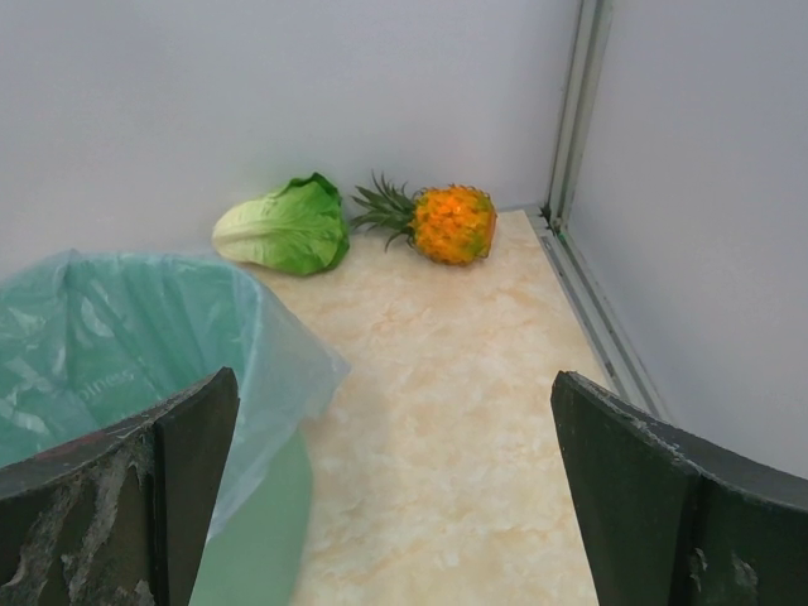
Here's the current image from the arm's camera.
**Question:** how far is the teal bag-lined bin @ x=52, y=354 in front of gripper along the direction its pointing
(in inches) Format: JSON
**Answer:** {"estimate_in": 5.7}

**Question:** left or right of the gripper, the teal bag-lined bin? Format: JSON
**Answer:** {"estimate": "left"}

